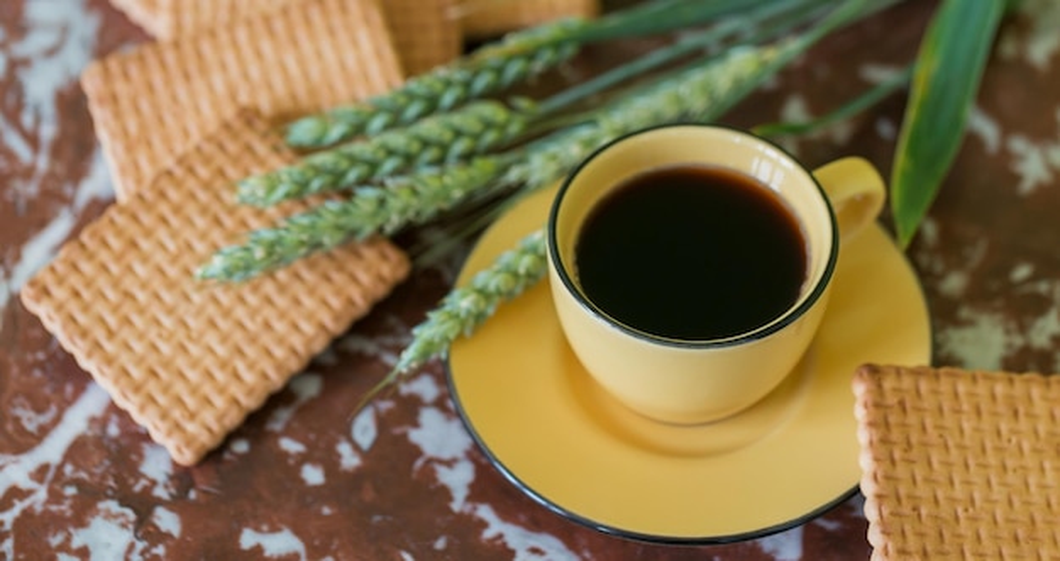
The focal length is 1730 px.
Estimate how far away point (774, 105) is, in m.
0.523
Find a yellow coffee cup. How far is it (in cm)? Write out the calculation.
Pixel: (700, 265)
Edge pixels: (571, 346), (866, 163)
Apparent size = √((866 - 571)² + (346 - 163)²) = 347 px
True size ≈ 8.6 cm
Distance = focal length · true size / apparent size = 1730 · 8.6 / 347 = 42.9 cm
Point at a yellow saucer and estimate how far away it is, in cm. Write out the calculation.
Pixel: (676, 458)
Edge pixels: (466, 421), (927, 363)
Apparent size = √((927 - 466)² + (421 - 363)²) = 465 px
True size ≈ 11.6 cm
Distance = focal length · true size / apparent size = 1730 · 11.6 / 465 = 43.2 cm
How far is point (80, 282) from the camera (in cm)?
45.7
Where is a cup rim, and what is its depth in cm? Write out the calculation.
Pixel: (691, 343)
Edge pixels: (546, 227), (830, 275)
Apparent size = √((830 - 546)² + (275 - 227)²) = 288 px
True size ≈ 6.7 cm
Distance = focal length · true size / apparent size = 1730 · 6.7 / 288 = 40.2 cm
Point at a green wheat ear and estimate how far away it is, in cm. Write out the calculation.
Pixel: (442, 87)
Edge pixels: (290, 144), (585, 26)
Apparent size = √((585 - 290)² + (144 - 26)²) = 318 px
True size ≈ 8.9 cm
Distance = focal length · true size / apparent size = 1730 · 8.9 / 318 = 48.4 cm
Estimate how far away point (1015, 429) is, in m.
0.419
